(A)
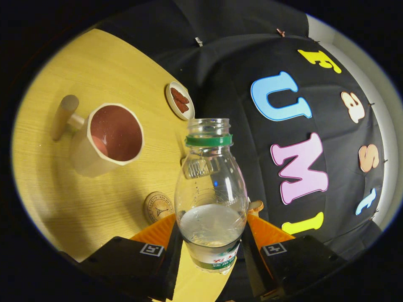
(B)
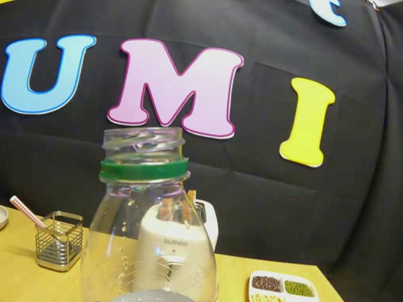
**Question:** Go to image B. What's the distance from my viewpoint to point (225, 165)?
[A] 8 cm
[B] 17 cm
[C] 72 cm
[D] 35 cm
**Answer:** C

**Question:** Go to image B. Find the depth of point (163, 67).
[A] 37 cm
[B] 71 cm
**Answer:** B

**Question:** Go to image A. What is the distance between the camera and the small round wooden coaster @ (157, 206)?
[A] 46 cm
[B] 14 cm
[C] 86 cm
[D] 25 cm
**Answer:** D

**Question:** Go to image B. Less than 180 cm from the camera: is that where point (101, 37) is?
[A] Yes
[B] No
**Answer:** A

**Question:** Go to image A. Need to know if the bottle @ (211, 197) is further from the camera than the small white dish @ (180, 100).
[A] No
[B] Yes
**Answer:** A

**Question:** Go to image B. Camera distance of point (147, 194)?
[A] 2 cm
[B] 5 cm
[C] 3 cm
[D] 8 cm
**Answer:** D

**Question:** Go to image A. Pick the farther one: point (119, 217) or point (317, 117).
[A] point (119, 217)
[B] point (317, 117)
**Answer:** B

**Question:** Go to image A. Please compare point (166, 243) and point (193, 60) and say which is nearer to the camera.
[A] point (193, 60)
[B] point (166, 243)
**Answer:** B

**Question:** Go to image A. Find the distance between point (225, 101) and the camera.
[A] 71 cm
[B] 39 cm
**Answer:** A

